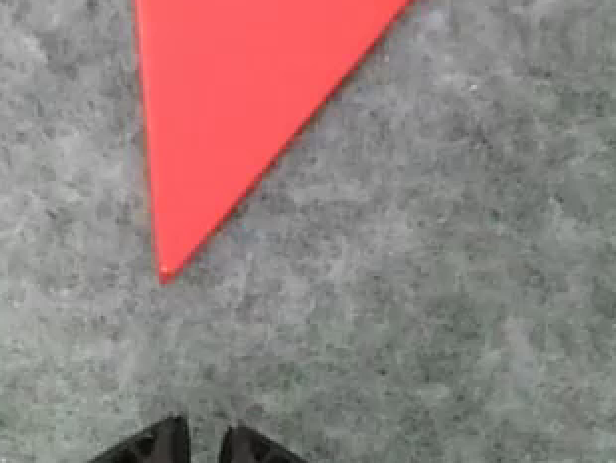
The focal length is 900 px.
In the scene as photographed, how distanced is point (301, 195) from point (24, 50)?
48 mm

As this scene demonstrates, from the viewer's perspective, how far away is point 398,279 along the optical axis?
0.477 ft

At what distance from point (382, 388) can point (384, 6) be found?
0.193 ft

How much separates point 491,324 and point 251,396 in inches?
1.61

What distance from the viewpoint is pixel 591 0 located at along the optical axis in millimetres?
159

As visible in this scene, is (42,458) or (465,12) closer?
(42,458)

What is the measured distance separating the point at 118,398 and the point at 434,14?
0.263ft

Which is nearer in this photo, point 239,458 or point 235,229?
point 239,458

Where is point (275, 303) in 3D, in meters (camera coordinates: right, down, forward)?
(-0.005, 0.011, 0.140)

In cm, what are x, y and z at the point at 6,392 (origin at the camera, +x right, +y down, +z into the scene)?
(-4.5, 2.4, 13.0)

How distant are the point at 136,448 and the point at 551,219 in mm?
78

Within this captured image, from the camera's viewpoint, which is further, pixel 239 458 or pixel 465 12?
pixel 465 12

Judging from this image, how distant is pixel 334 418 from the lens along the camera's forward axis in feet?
0.459

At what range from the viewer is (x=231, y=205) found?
5.23 inches

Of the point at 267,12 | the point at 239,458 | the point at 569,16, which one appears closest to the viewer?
the point at 239,458

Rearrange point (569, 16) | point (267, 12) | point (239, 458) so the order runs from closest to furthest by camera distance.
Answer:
point (239, 458), point (267, 12), point (569, 16)

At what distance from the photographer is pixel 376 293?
0.144 metres

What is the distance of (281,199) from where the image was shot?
14.3 centimetres

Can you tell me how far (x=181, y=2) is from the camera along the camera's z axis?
0.437ft

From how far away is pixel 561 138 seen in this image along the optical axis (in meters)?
0.155

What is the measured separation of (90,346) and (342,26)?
2.42 inches

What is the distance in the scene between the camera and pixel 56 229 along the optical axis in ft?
0.443

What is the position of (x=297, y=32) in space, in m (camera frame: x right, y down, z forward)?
(-0.002, -0.030, 0.137)
